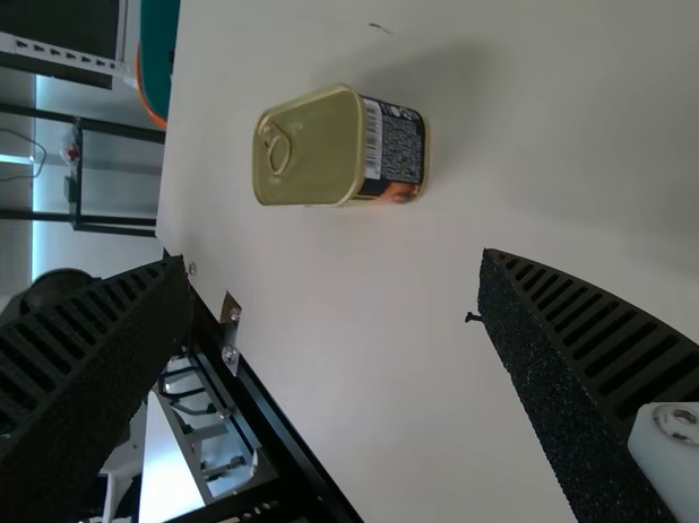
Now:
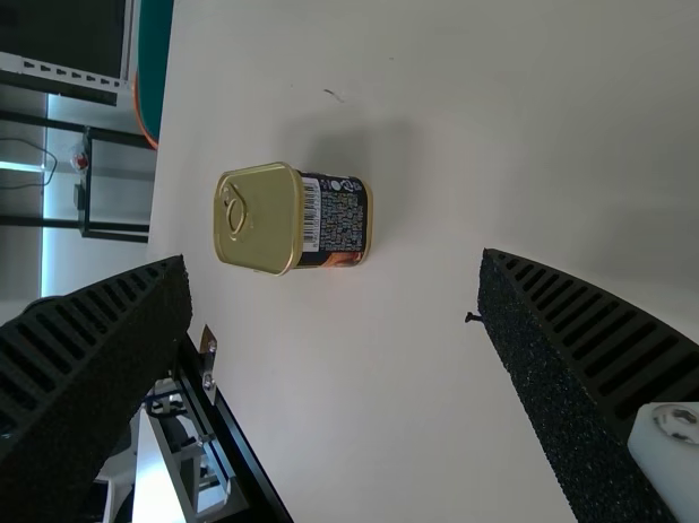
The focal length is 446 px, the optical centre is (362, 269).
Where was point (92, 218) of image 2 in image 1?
[83, 211]
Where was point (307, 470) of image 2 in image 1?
[351, 427]
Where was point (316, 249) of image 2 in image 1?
[377, 176]
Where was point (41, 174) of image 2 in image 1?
[30, 166]
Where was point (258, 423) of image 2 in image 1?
[291, 385]
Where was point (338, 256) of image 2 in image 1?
[397, 188]
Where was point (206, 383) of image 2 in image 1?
[227, 354]
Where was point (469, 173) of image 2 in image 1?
[549, 85]
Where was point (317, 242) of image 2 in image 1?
[378, 169]
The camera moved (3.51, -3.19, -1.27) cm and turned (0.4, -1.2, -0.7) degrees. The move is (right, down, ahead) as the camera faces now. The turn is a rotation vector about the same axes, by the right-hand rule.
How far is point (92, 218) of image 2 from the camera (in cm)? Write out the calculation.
Match in image 1: (83, 211)
Lens distortion: small
Corrected for the turn = (83, 211) rotated by (-0.4, 1.2, 0.7) degrees = (97, 212)
Parallax in y = 212 - 218 = -6 px, too small to triangulate
Depth: about 240.1 cm
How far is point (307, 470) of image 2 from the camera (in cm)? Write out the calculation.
Match in image 1: (351, 427)
Lens distortion: small
Corrected for the turn = (351, 427) rotated by (-0.4, 1.2, 0.7) degrees = (358, 430)
Parallax in x = 358 - 307 = 51 px
Pixels from centre = 358 - 362 = -4 px
Depth = (focal length * move right - pixels from centre * move ahead) / parallax = (446 * 3.51 - (-4) * (-1.27)) / 51 = (1565.46 - 5.08) / 51 = 1560.38 / 51 = 30.6 cm
